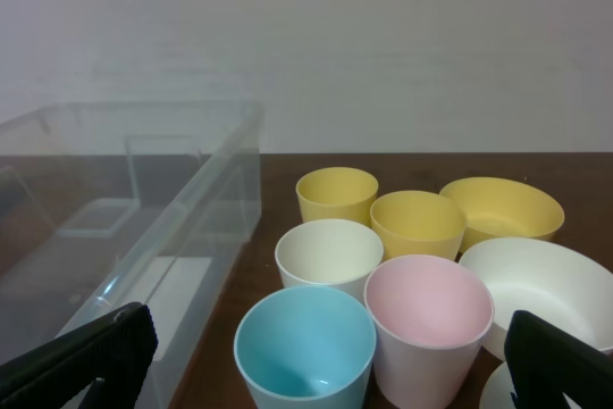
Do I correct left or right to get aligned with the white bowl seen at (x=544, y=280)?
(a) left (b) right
b
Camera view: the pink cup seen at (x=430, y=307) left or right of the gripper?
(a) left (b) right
b
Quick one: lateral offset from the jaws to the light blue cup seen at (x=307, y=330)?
1.2 centimeters to the left
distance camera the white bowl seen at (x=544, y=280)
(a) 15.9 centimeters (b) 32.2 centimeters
b
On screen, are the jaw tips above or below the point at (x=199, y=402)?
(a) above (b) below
a
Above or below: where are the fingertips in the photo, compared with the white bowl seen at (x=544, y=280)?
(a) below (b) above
a
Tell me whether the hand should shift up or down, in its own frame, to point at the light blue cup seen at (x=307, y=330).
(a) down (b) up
a
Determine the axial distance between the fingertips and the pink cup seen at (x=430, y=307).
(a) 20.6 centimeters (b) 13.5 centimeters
b
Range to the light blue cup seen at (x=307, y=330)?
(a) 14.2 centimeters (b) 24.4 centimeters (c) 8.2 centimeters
b
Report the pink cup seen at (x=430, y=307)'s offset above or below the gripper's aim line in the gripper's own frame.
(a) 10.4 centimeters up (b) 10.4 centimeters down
b
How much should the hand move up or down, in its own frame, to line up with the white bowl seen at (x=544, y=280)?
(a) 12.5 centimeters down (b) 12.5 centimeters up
a
